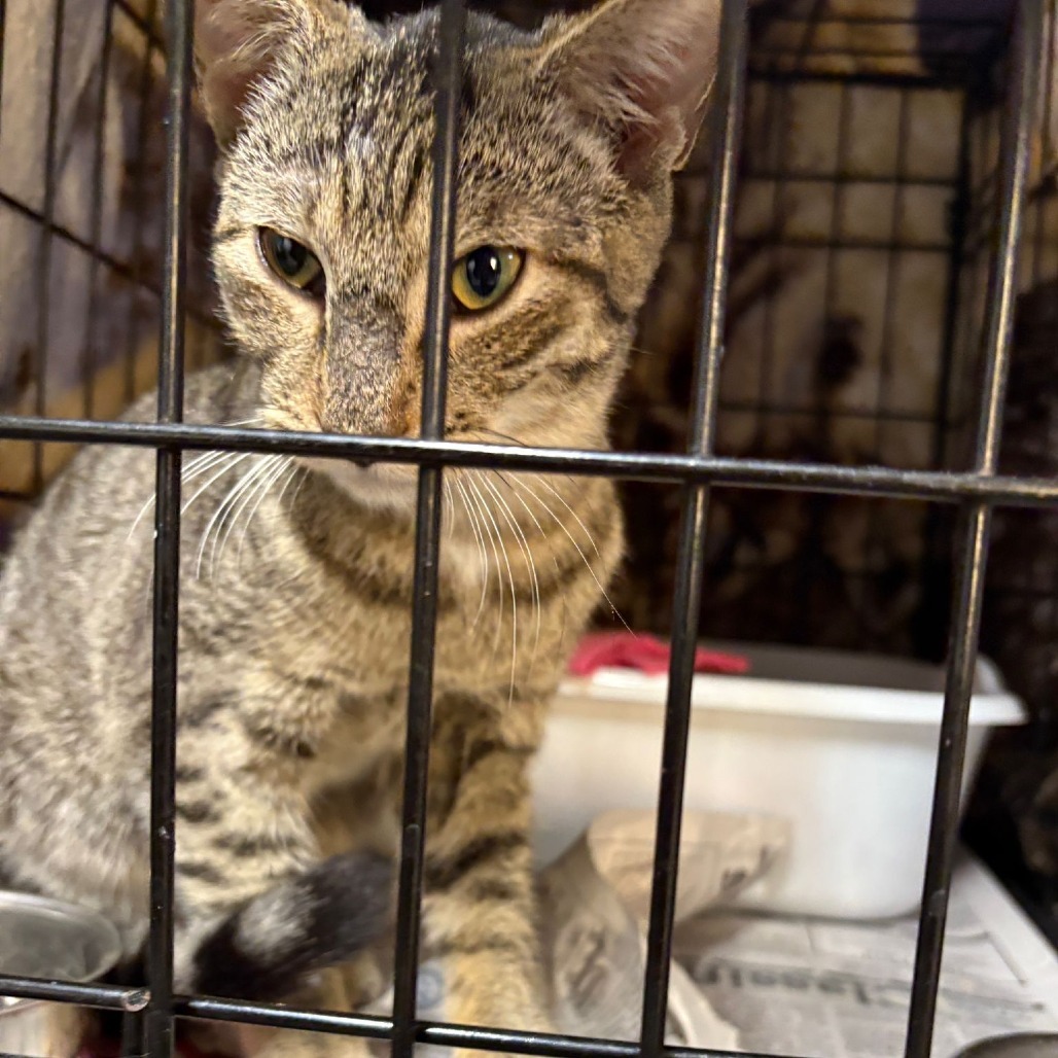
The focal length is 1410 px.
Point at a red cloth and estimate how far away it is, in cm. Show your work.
Position in the image: (643, 655)
Endpoints: (575, 653), (747, 664)
Span in the image = √((747 − 575)² + (664 − 653)²) = 172 px
Physical span ≈ 11.2 cm
Distance = focal length × physical span ÷ span in the image = 1410 × 11.2 ÷ 172 = 91.8 cm
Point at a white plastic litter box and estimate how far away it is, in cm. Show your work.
Position in the image: (779, 766)
Endpoints: (541, 749), (974, 775)
Span in the image = √((974 − 541)² + (775 − 749)²) = 434 px
Physical span ≈ 25.3 cm
Distance = focal length × physical span ÷ span in the image = 1410 × 25.3 ÷ 434 = 82.2 cm
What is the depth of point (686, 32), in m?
0.590
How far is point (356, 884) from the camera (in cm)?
59.8
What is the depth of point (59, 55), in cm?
83.7
